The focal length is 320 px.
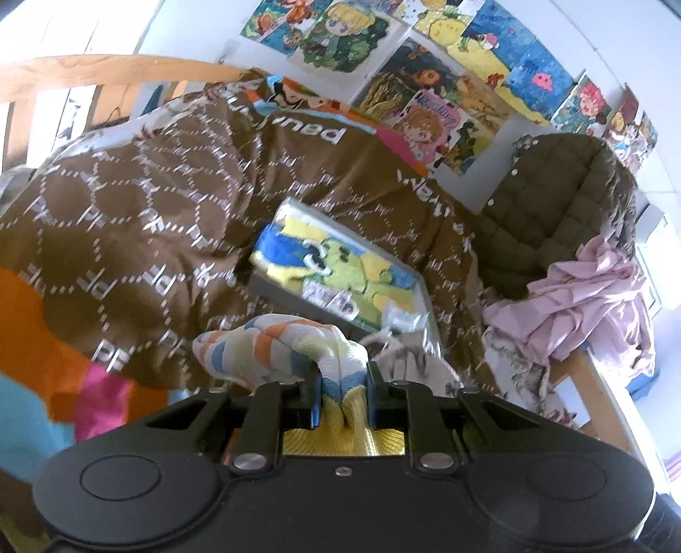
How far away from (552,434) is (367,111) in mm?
1251

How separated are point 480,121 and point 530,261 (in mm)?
641

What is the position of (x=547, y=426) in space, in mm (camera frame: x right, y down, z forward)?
(53, 35, 66)

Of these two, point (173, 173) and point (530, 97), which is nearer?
point (173, 173)

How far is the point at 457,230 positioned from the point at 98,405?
2.910 feet

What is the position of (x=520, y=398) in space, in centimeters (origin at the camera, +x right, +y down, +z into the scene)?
(34.4, 20.6, 53.2)

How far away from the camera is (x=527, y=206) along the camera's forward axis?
867 millimetres

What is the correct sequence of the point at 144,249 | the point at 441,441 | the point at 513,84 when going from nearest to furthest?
the point at 441,441, the point at 144,249, the point at 513,84

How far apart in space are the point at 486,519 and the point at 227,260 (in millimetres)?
402

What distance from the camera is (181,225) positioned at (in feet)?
1.12

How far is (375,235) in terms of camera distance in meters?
0.72

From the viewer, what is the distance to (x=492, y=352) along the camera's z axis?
650 mm

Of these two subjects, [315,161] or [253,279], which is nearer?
[253,279]

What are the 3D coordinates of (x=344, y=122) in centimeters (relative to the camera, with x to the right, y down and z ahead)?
(0.1, -46.9, 78.2)

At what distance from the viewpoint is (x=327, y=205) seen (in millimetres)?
667

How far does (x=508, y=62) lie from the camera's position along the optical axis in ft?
2.94

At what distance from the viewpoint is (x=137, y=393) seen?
8.55 inches

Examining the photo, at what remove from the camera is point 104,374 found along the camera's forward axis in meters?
0.20

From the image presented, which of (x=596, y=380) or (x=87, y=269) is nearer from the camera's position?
(x=87, y=269)

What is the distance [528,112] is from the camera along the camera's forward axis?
0.98 metres

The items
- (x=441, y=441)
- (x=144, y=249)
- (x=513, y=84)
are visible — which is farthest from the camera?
(x=513, y=84)

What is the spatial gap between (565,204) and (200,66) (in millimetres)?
1088

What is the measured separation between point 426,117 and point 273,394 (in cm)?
125.5
